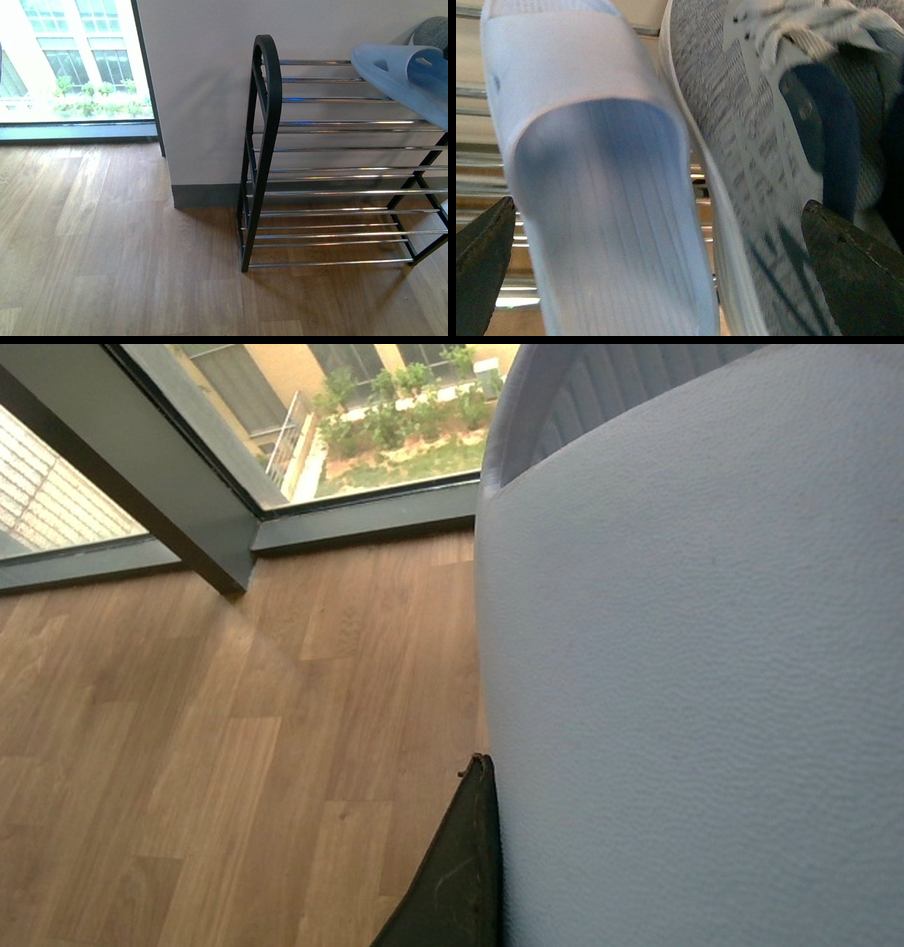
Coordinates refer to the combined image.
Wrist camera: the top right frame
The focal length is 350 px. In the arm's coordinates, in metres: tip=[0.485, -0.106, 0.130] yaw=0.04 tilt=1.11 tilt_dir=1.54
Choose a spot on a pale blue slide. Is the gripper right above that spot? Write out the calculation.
Pale blue slide: at (586, 154)
Going straight down, the gripper lands at: (625, 261)
Gap right in the picture ≈ -0.021 m
Gap up in the picture ≈ 0.050 m
Picture right, in the arm's axes = (cos(yaw), sin(yaw)) = (cos(0.04), sin(0.04)) = (0.999, 0.040)
Picture up, in the arm's axes = (-sin(yaw), cos(yaw)) = (-0.040, 0.999)
Move = gap right × picture right + gap up × picture up = -0.021 × (0.999, 0.040) + 0.050 × (-0.040, 0.999) = (-0.023, 0.049) m
Goal = tip + move = (0.485, -0.106) + (-0.023, 0.049) = (0.462, -0.057) m
Length of the move = √((-0.023)² + 0.049²) = 0.054 m
Lined up (within 0.02 m)? 0.054 ≥ 0.02, so no
